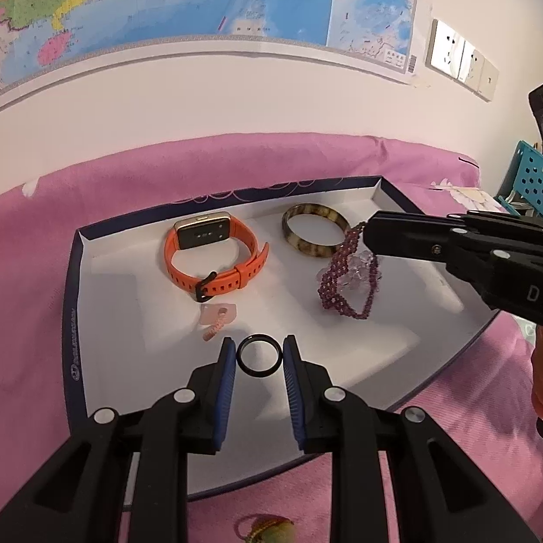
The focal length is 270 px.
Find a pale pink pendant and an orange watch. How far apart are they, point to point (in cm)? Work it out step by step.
Pale pink pendant: pixel (217, 320), depth ≈ 16.1 cm
Orange watch: pixel (212, 257), depth ≈ 19.8 cm
Offset in the image plane ≈ 4.2 cm
Depth offset = 19.8 - 16.1 = 3.7 cm
Straight-line distance = √(offset in the image plane² + depth offset²) = √(4.2² + 3.7²) = 5.6 cm
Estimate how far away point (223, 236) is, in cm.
20.6
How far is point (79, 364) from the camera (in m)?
0.116
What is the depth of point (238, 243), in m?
0.208
